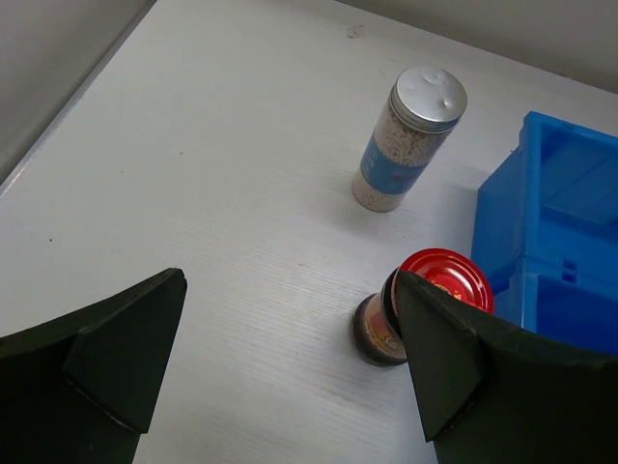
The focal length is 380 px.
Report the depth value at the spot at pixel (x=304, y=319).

14.1 in

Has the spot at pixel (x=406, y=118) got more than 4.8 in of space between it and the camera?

Yes

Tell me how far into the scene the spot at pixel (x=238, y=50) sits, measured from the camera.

19.2 in

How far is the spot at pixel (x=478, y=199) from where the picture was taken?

16.9 in

